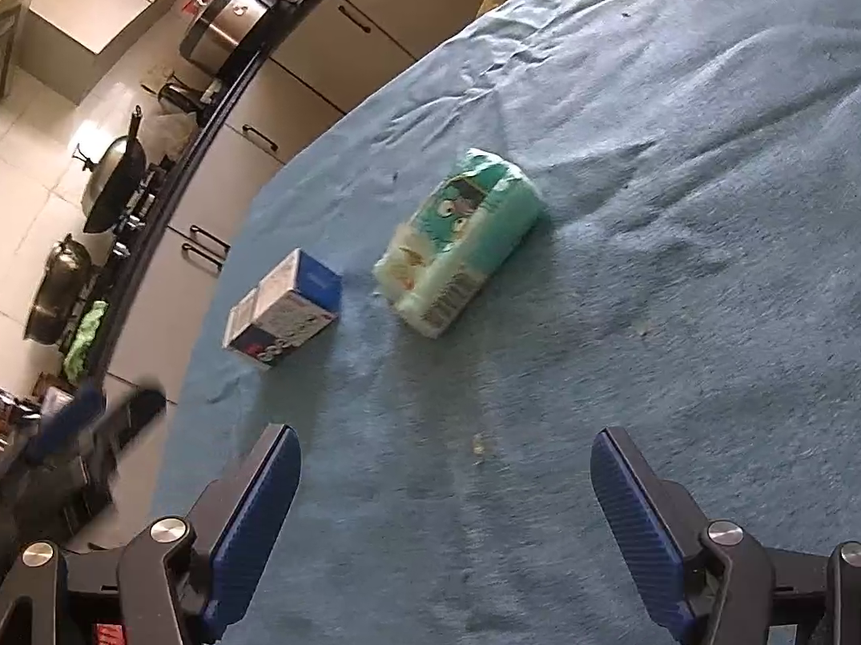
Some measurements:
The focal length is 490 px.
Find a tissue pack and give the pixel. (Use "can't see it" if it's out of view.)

column 461, row 242

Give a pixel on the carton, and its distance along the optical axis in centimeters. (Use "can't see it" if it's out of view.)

column 285, row 310, 27 centimetres

